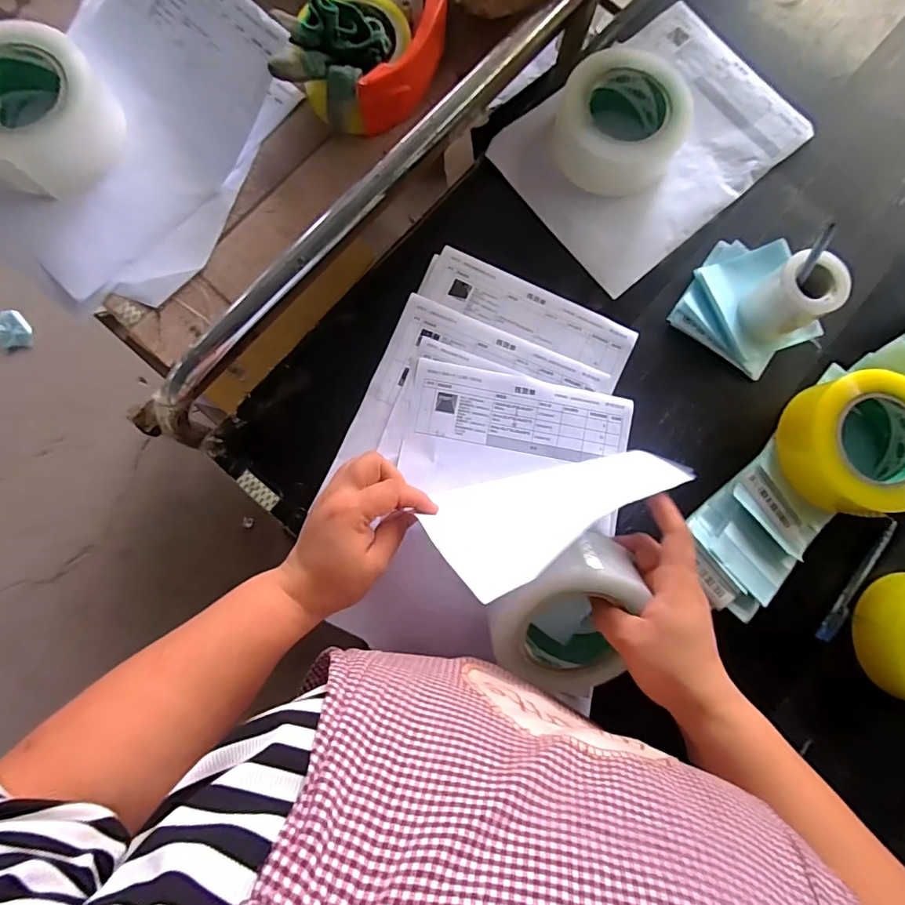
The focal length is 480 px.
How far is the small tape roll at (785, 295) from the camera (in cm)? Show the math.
Opposite edges: (739, 323), (847, 267)
Physical size across the view ≈ 11.1 cm
Size in the image = √((847 − 739)² + (323 − 267)²) = 122 px
Depth = focal length × physical size / size in the image = 480 × 11.1 / 122 = 43.7 cm
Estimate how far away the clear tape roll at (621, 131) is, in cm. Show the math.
Opposite edges: (621, 46), (621, 197)
Physical size across the view ≈ 14.9 cm
Size in the image = 197 − 46 = 151 px
Depth = focal length × physical size / size in the image = 480 × 14.9 / 151 = 47.4 cm
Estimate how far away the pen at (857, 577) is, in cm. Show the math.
Opposite edges: (897, 521), (820, 641)
Physical size across the view ≈ 13.1 cm
Size in the image = √((897 − 820)² + (641 − 521)²) = 143 px
Depth = focal length × physical size / size in the image = 480 × 13.1 / 143 = 44.0 cm
